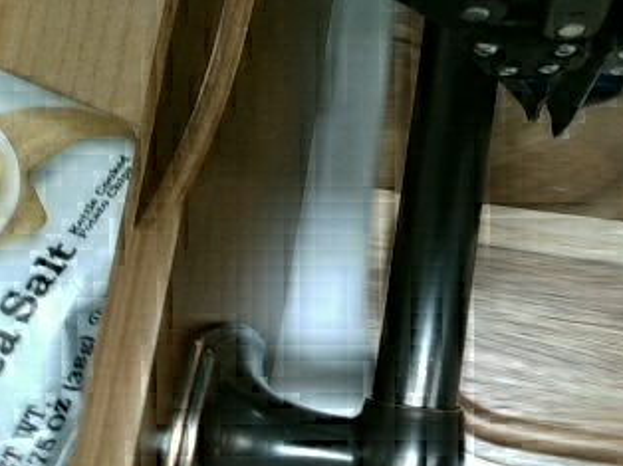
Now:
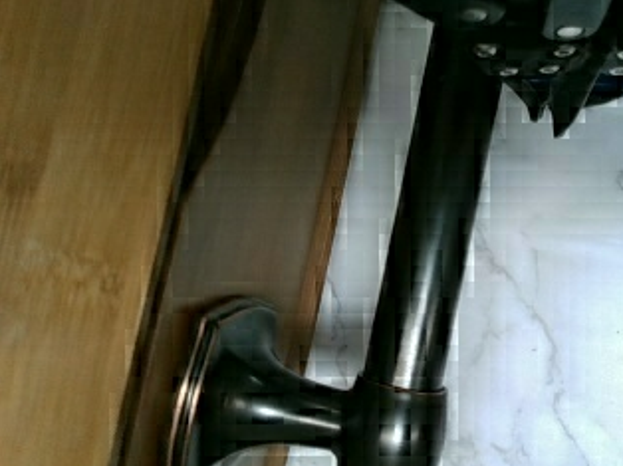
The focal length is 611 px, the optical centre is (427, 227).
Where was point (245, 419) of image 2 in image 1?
moved
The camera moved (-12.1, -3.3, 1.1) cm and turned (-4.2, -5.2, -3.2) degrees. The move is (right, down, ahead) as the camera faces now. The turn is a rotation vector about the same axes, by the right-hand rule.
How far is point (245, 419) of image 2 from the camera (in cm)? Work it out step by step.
In image 1: it moved, so can't triangulate
Depth by eye ≈ 15.2 cm
